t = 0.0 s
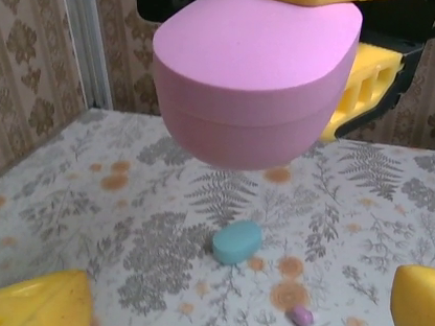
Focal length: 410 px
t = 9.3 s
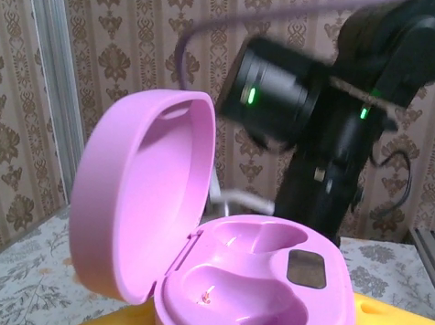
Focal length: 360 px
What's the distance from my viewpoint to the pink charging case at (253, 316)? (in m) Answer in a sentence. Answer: Measured from the camera, the pink charging case at (253, 316) is 0.069 m away.
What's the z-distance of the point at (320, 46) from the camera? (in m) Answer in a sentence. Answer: The z-distance from the camera to the point at (320, 46) is 0.625 m.
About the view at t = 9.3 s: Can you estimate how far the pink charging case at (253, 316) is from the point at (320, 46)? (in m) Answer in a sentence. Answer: The real-world distance between the point at (320, 46) and the pink charging case at (253, 316) is approximately 0.629 m.
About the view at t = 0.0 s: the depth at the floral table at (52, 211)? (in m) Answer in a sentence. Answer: The range from the camera to the floral table at (52, 211) is 0.549 m.
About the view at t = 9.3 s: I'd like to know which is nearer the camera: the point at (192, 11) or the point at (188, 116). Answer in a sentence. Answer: The nearer to the camera, of the point at (192, 11) and the point at (188, 116), is the point at (188, 116).
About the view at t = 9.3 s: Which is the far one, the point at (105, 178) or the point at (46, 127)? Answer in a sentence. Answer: Measured from the camera, the farther of the point at (105, 178) and the point at (46, 127) is the point at (46, 127).
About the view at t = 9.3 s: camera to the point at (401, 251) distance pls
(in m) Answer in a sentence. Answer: The range from the camera to the point at (401, 251) is 0.605 m.
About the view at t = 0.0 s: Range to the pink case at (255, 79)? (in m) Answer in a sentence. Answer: The range from the camera to the pink case at (255, 79) is 0.072 m.
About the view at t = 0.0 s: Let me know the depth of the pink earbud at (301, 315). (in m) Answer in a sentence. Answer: Seen from the camera, the pink earbud at (301, 315) lies at a depth of 0.391 m.
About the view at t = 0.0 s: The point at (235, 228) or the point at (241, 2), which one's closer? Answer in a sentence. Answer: Of the point at (241, 2) and the point at (235, 228), the one in front from the camera's view is the point at (241, 2).
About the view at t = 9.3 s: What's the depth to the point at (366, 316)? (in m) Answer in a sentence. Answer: Measured from the camera, the point at (366, 316) is 0.069 m away.
